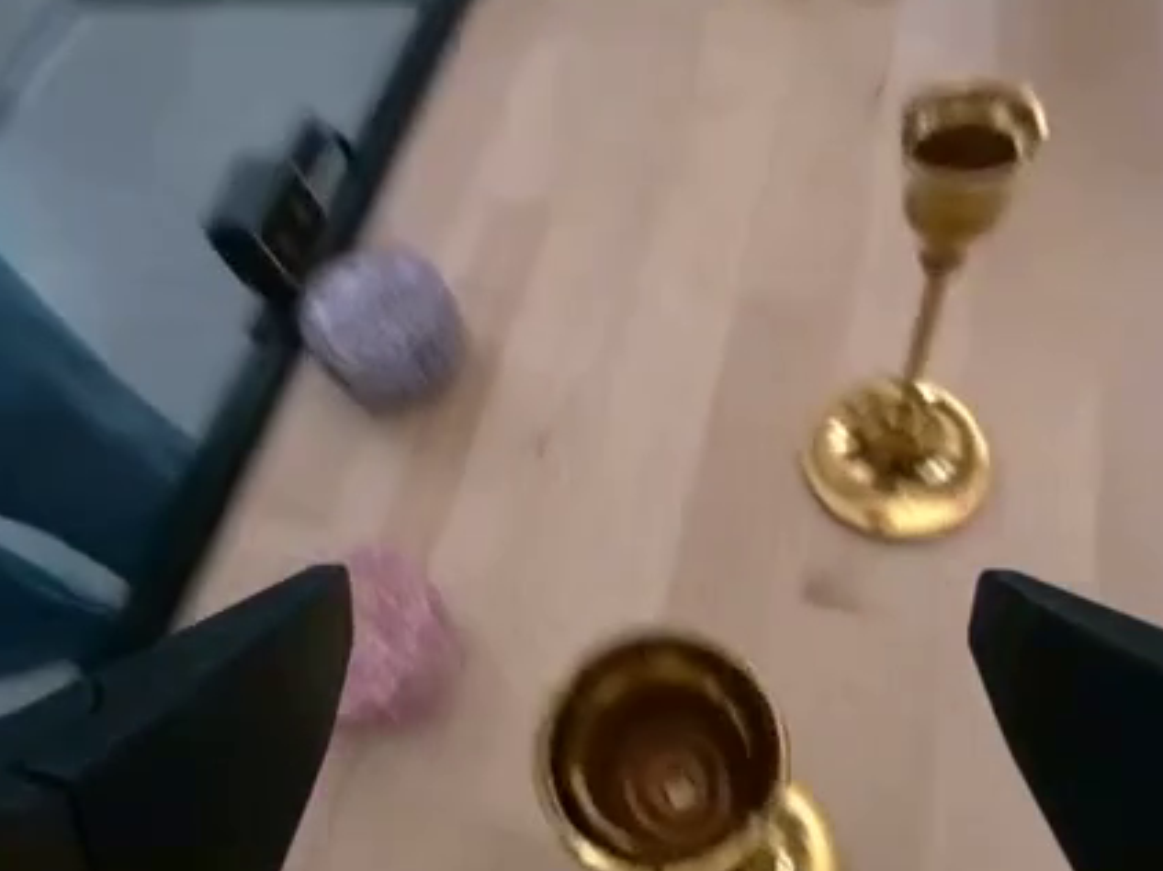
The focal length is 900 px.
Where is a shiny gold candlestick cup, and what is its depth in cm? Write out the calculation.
Location: (676, 806)
Endpoints: (586, 864), (787, 755)
Span in the image = sqrt((787 - 586)^2 + (864 - 755)^2) = 229 px
Actual span ≈ 4.4 cm
Distance = focal length * actual span / span in the image = 900 * 4.4 / 229 = 17.3 cm
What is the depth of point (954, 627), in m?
0.300
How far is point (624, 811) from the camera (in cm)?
17.9
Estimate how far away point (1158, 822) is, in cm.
7.7
